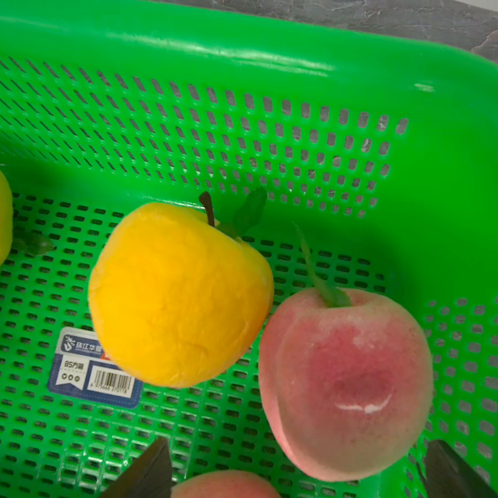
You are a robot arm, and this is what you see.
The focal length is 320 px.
end effector to the green basket at (437,179) axial: 66 millimetres
the green basket at (437,179) lateral position vs fingertips: Right: 55 millimetres
tool-frame up/down offset to the green basket at (437,179): Up: 64 millimetres
